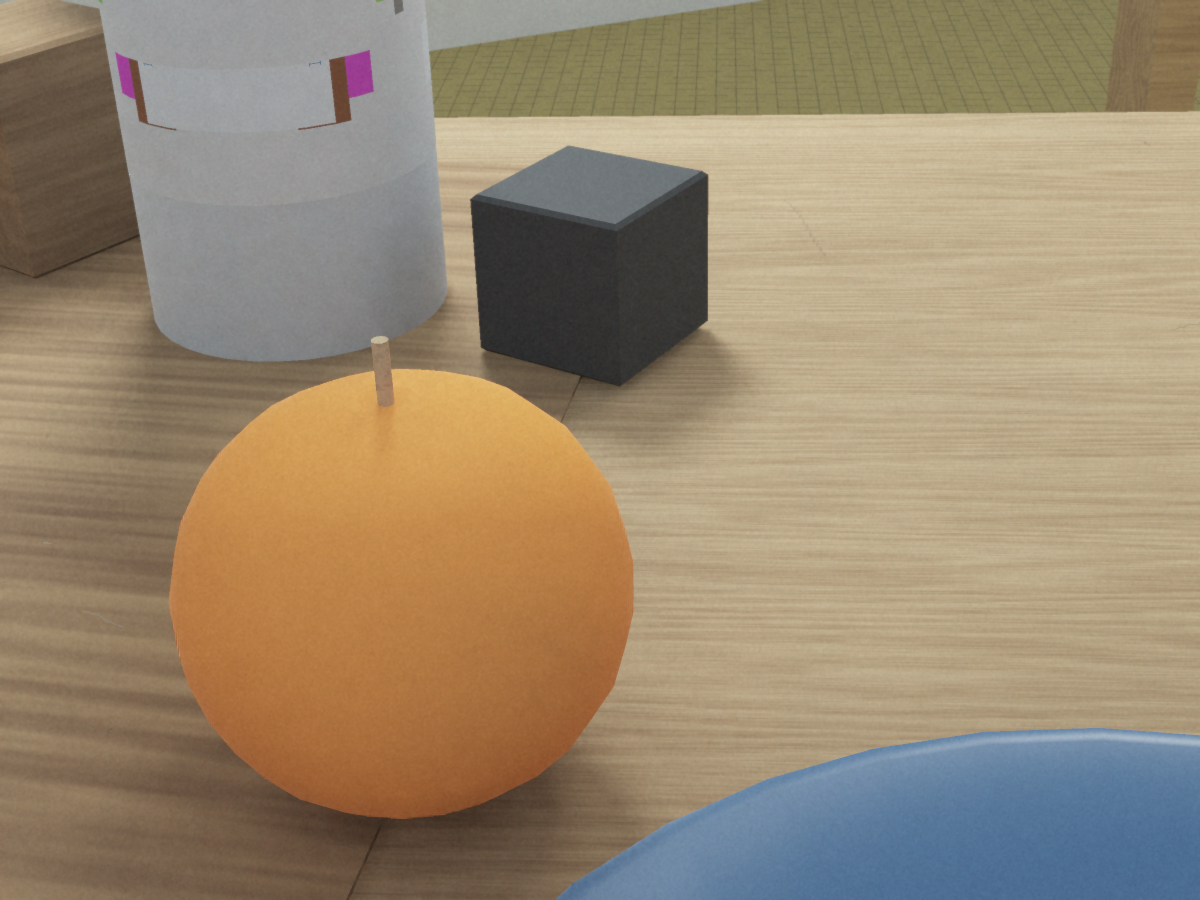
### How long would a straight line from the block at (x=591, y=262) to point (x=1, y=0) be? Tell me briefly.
Best guess: 271.1 centimetres.

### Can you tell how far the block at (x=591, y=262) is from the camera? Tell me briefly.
It's roughly 37.7 centimetres from the lens.

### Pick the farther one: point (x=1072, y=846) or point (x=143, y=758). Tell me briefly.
Point (x=143, y=758).

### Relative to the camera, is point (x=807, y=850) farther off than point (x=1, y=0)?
Nope.

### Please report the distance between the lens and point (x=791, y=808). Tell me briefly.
Roughly 23.6 centimetres from the viewpoint.

